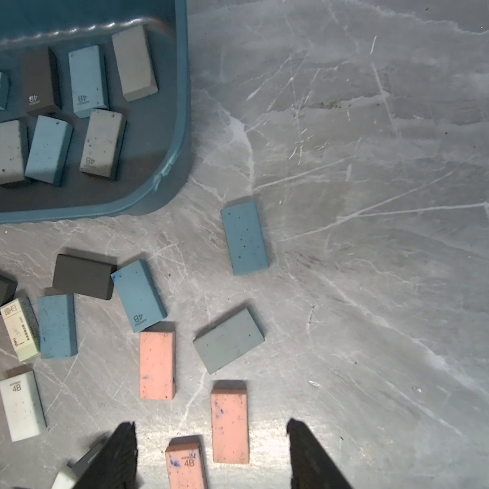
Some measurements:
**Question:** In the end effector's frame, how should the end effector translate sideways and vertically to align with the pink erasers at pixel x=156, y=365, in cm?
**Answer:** left 4.1 cm, down 6.8 cm

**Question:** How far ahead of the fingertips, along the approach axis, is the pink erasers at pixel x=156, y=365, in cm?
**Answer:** 10.1 cm

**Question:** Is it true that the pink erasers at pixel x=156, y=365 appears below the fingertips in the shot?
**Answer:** no

